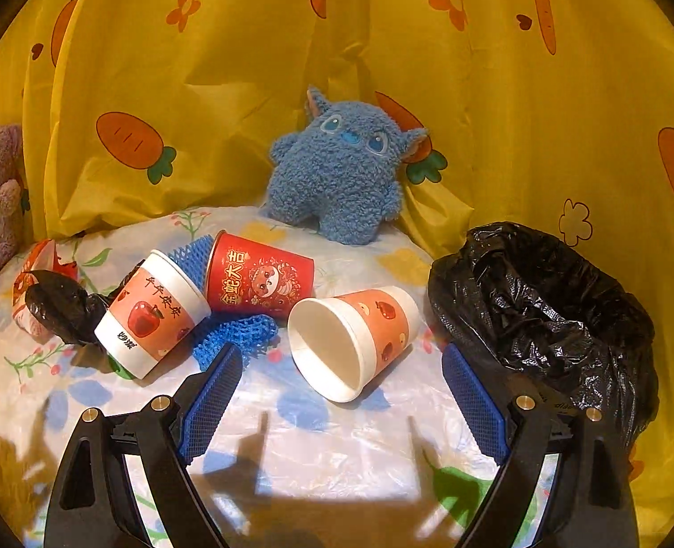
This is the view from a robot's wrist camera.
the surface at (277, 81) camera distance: 310 millimetres
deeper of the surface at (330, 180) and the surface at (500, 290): the surface at (330, 180)
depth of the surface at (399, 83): 311 millimetres
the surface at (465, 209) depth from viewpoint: 365 millimetres
